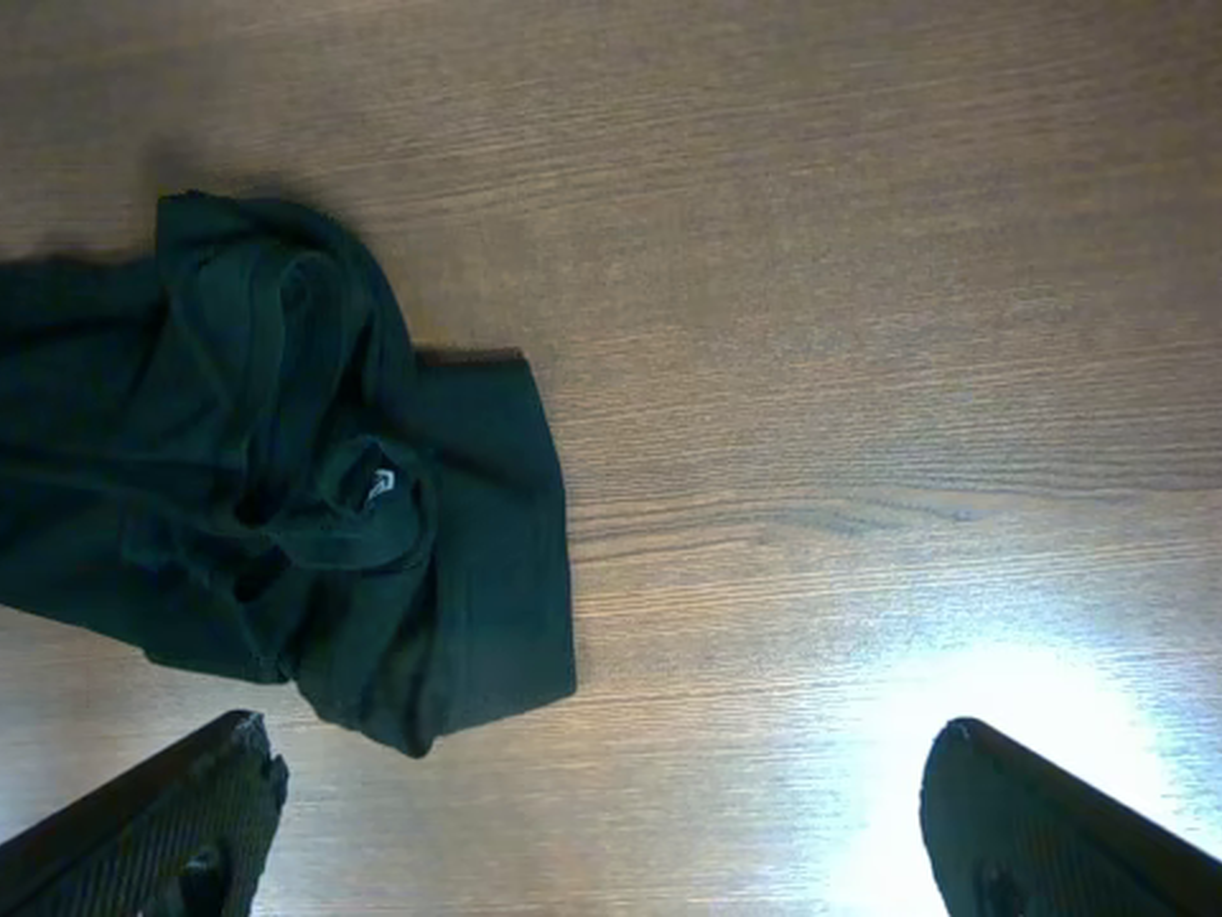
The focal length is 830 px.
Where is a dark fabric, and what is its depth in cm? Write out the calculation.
Pixel: (151, 447)
Edge pixels: (129, 641), (279, 202)
Span in pixels = sqrt((279 - 129)**2 + (641 - 202)**2) = 464 px
Physical span ~ 22.9 cm
Distance from the camera = focal length * physical span / span in pixels = 830 * 22.9 / 464 = 41.0 cm
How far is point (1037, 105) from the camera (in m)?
0.371
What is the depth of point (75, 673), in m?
0.433
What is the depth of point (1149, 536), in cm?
38.4
